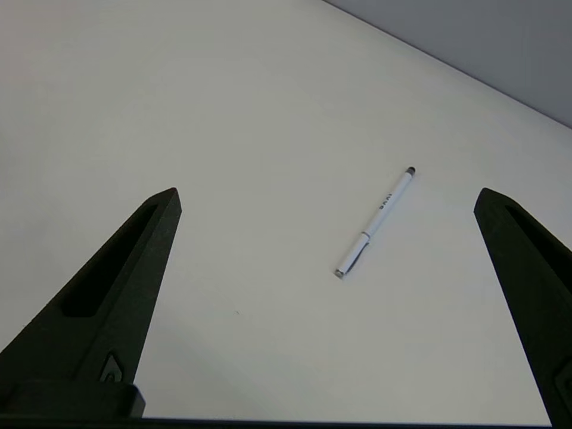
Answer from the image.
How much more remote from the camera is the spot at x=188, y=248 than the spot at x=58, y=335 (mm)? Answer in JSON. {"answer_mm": 349}
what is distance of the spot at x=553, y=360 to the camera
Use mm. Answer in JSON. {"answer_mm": 84}
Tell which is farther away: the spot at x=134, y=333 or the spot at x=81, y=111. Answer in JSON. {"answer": "spot at x=81, y=111"}
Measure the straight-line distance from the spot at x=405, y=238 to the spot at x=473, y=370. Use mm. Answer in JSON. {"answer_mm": 137}
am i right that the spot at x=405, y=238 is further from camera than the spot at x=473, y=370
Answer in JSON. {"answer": true}
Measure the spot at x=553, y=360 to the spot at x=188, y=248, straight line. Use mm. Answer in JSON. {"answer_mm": 377}
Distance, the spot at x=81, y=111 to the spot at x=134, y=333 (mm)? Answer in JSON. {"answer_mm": 534}
